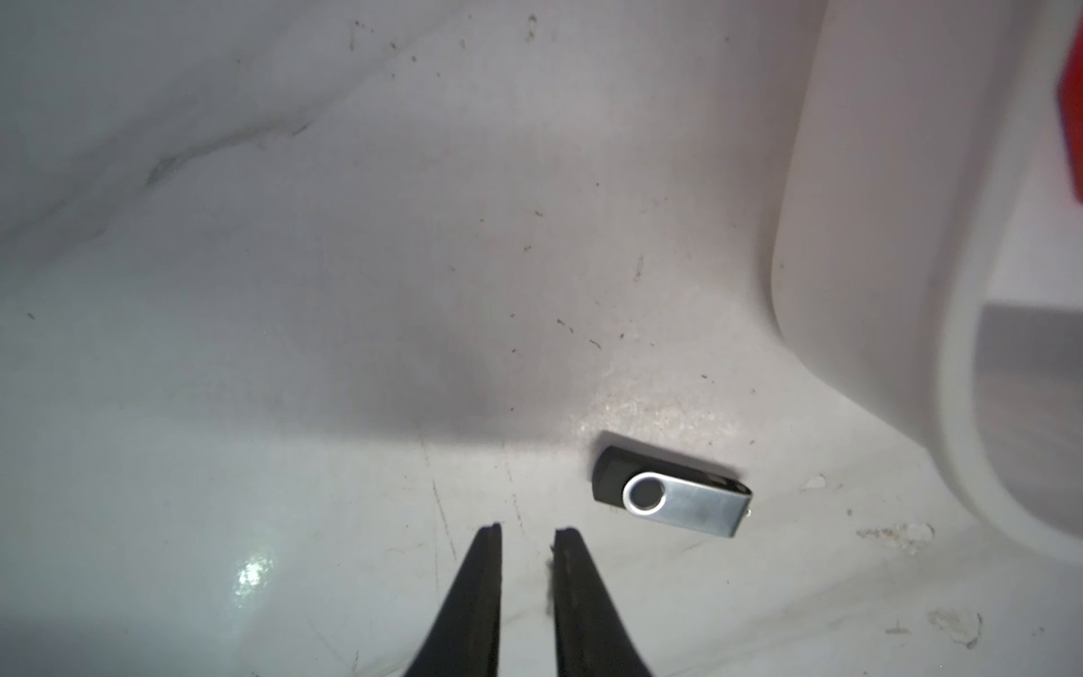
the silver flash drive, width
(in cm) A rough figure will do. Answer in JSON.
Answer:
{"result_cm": 2}
